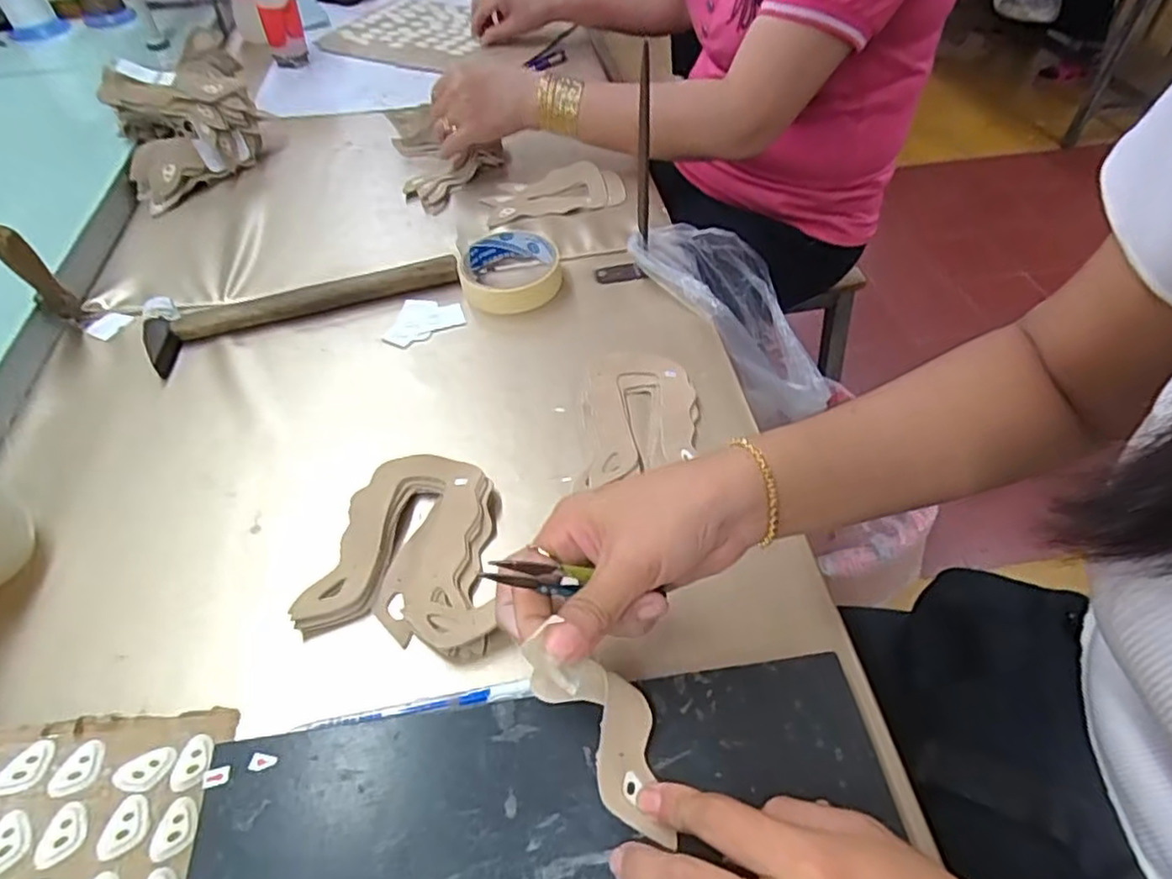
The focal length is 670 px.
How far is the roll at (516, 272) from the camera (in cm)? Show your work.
Endpoints: (458, 273), (563, 274)
Real span ≈ 9.0 cm
Span in pixels = √((563 - 458)² + (274 - 273)²) = 105 px
Depth = focal length · real span / span in pixels = 670 · 9.0 / 105 = 57.4 cm
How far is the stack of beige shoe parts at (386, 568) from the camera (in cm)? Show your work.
Endpoints: (288, 613), (494, 613)
Real span ≈ 12.3 cm
Span in pixels = 494 - 288 = 206 px
Depth = focal length · real span / span in pixels = 670 · 12.3 / 206 = 40.0 cm
